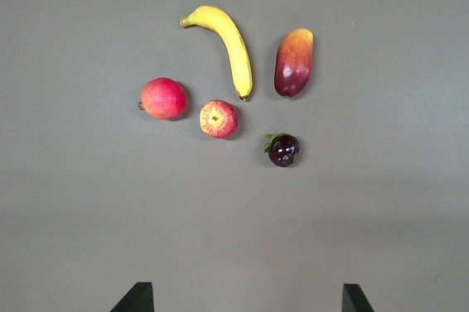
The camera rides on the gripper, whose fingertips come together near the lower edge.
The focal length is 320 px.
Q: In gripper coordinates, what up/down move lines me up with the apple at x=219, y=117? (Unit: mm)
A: It's 135 mm up in the gripper's frame.
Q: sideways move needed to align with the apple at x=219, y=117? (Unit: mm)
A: 75 mm to the left.
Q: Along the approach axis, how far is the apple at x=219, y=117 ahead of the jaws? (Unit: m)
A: Roughly 0.420 m ahead of the tips.
